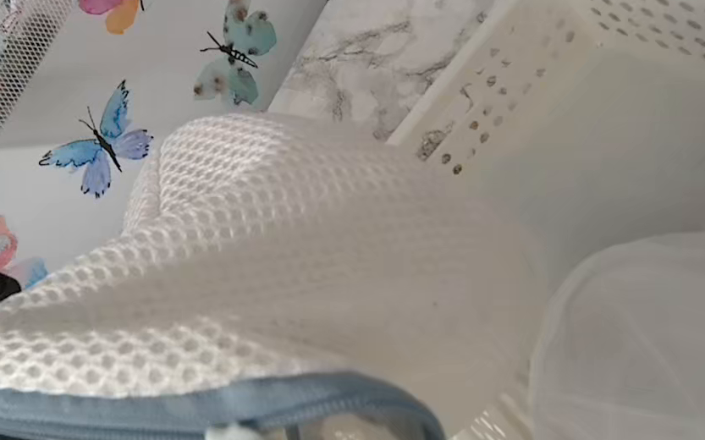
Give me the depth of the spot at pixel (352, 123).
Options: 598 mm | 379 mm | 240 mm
598 mm
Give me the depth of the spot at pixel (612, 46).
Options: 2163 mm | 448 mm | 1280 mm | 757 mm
448 mm
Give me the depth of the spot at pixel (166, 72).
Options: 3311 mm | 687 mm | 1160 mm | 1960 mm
687 mm
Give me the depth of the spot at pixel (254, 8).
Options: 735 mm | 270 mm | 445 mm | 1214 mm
735 mm
